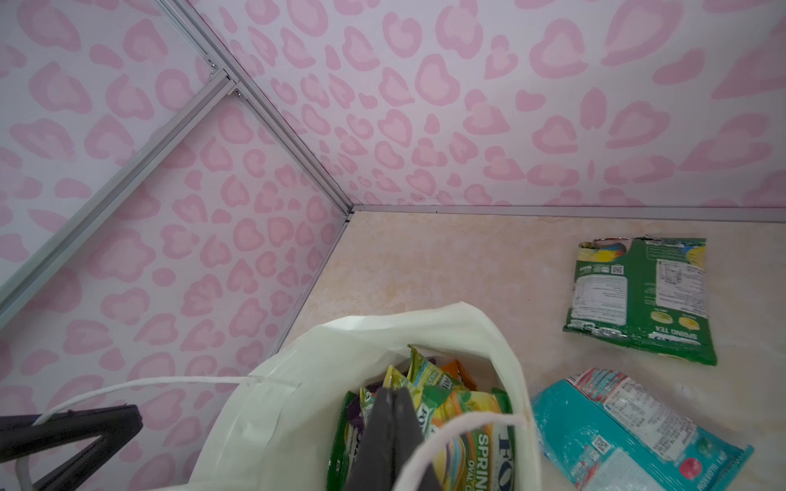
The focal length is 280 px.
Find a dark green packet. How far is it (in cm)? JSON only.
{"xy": [642, 297], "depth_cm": 32.5}
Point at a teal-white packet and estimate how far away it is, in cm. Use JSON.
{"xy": [629, 438], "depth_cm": 26.6}
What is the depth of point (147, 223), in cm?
49.8
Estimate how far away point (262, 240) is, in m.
0.66
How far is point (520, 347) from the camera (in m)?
0.39
